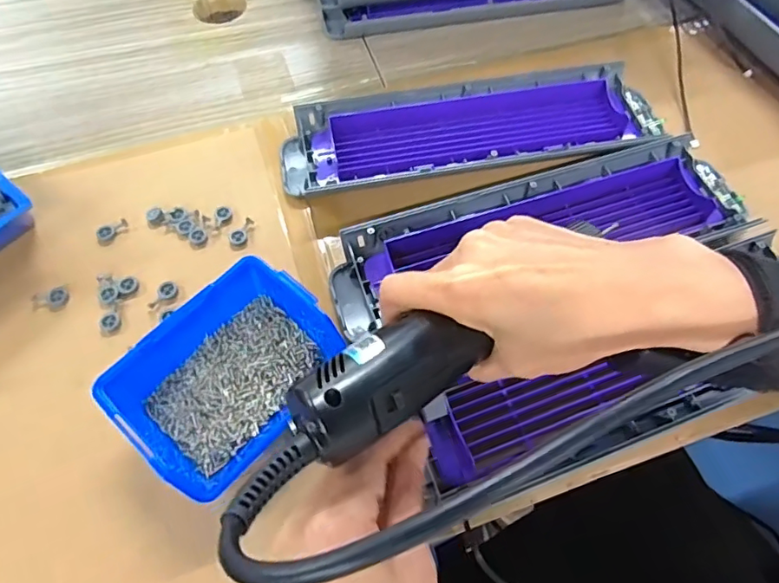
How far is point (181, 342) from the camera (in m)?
0.27
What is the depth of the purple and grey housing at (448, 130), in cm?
40.5
